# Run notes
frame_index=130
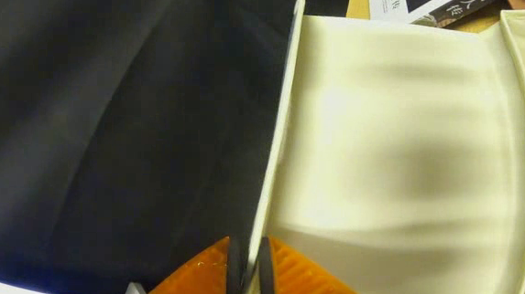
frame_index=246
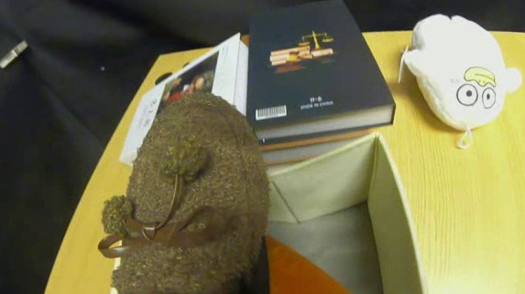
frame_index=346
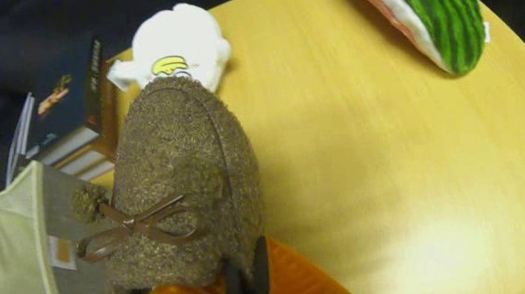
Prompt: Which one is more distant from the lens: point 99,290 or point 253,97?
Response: Checking point 99,290 against point 253,97, the farther from the camera turns out to be point 253,97.

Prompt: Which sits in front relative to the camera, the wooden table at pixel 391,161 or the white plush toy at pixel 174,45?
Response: Between the wooden table at pixel 391,161 and the white plush toy at pixel 174,45, the one more in the foreground is the wooden table.

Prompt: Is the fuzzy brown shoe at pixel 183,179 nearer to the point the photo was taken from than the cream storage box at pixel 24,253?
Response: Yes

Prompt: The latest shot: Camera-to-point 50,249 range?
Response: The camera is separated from point 50,249 by 23.8 centimeters.

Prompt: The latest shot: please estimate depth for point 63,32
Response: The depth at point 63,32 is 59.1 centimeters.

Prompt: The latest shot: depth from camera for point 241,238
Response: Point 241,238 lies at roughly 12.1 centimeters from the camera.

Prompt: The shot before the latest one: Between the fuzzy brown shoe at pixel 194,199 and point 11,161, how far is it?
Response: From point 11,161 to the fuzzy brown shoe at pixel 194,199 it is 81.4 centimeters.

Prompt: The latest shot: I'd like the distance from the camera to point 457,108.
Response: The image puts point 457,108 at a depth of 31.1 centimeters.

